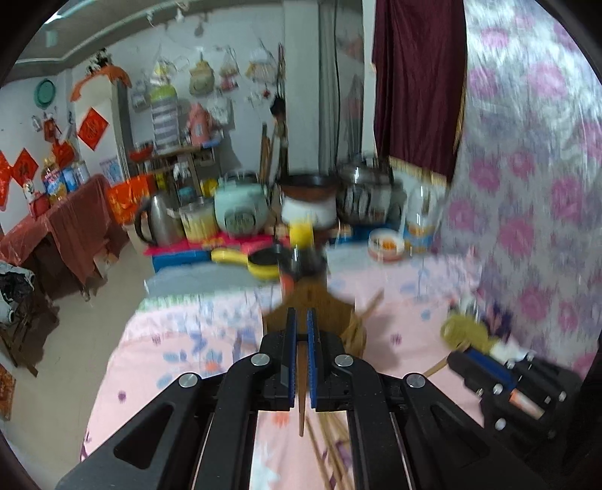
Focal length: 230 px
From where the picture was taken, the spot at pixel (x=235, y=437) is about 4cm away.
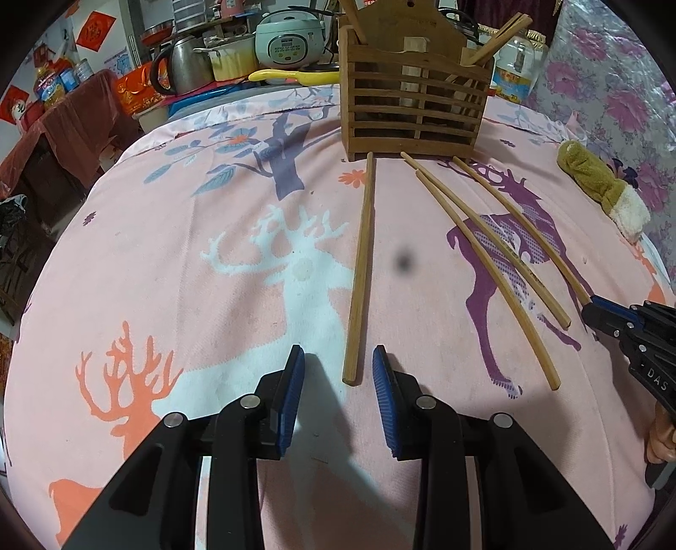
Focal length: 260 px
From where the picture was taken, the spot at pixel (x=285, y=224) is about 18cm away.
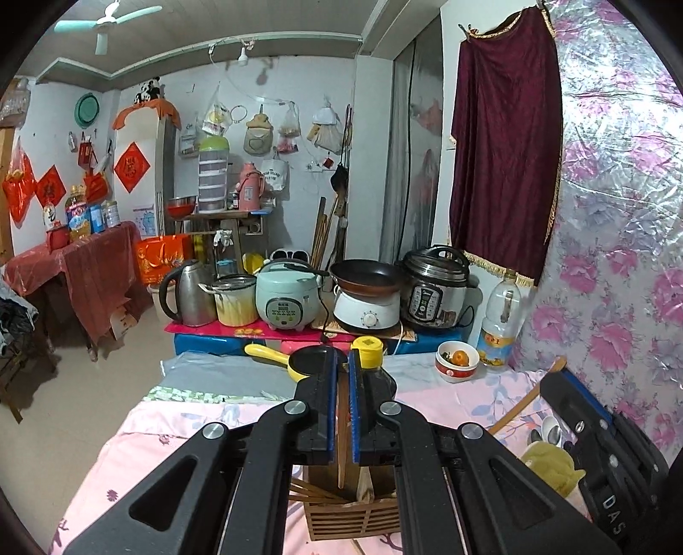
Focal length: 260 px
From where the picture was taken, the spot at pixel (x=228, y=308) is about 82cm away.
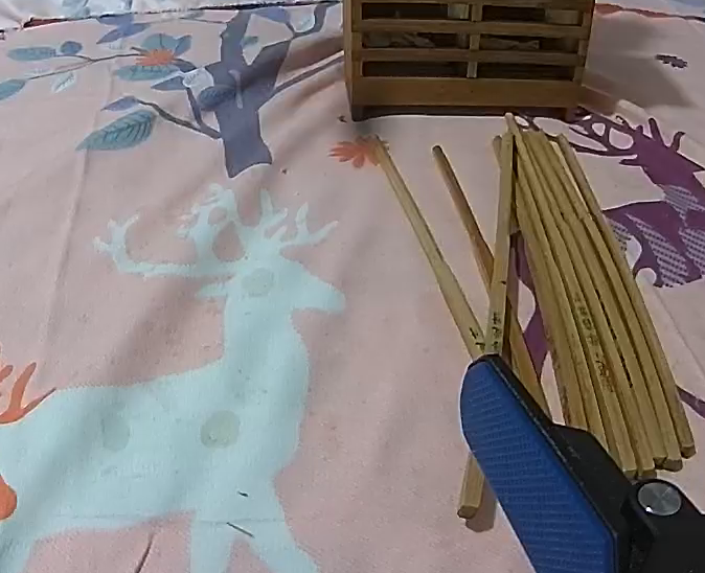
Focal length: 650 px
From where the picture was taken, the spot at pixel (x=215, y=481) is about 19cm away.
